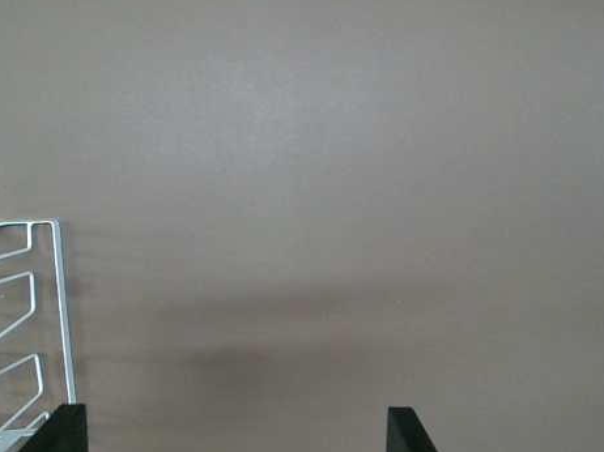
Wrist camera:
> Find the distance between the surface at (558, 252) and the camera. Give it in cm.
~55.3 cm
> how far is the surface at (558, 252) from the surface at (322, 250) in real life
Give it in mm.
~252 mm
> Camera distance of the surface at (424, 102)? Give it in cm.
~53.0 cm
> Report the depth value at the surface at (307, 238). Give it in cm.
~53.4 cm
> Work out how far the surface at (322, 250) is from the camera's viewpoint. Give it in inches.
~21.1 in
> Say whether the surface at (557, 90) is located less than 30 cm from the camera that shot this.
no
